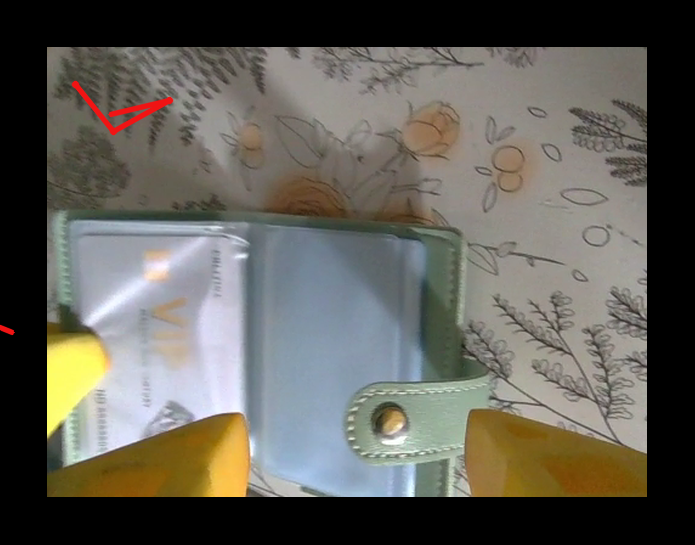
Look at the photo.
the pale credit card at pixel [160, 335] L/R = left
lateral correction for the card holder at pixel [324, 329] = 1.0 cm to the left
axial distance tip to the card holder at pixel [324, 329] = 6.7 cm
